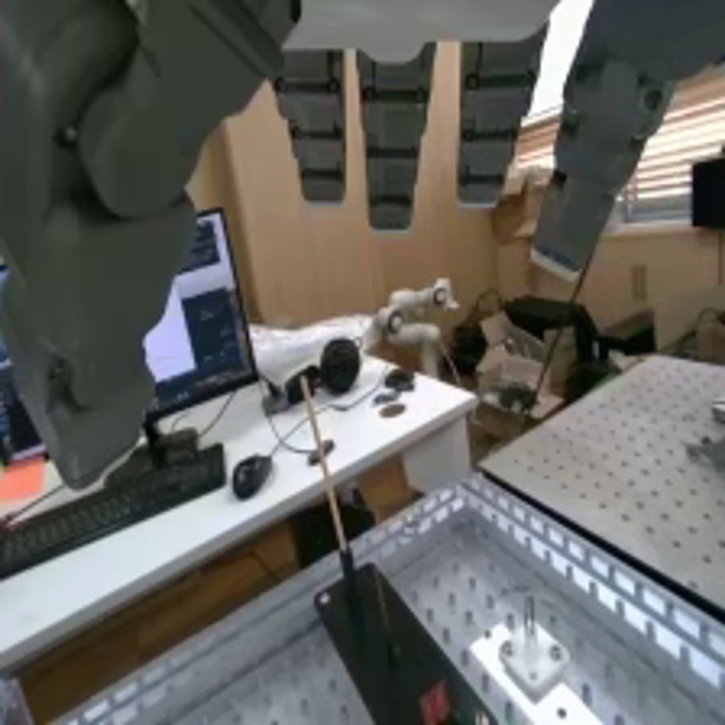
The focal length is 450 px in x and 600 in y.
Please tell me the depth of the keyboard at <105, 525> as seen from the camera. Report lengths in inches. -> I'd estimate 30.7 inches.
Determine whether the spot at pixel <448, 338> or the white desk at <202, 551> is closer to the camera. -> Going with the white desk at <202, 551>.
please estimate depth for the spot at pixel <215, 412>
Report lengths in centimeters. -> Maybe 118.1 centimeters.
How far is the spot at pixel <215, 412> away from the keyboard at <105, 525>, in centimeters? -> Roughly 42.3 centimeters.
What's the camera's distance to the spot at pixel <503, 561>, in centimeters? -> Looks like 42.7 centimeters.
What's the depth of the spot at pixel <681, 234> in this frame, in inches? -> I'd say 89.2 inches.
